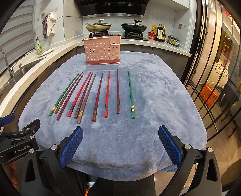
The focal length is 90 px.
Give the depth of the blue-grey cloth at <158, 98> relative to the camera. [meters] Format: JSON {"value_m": 0.283}
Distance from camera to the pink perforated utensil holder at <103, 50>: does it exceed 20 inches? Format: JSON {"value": false}
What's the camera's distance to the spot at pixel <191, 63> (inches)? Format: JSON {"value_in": 35.2}
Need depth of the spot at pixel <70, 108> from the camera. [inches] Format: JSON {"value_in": 9.5}
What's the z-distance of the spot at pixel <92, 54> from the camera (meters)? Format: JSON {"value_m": 0.420}
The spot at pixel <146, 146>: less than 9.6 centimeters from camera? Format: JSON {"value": false}
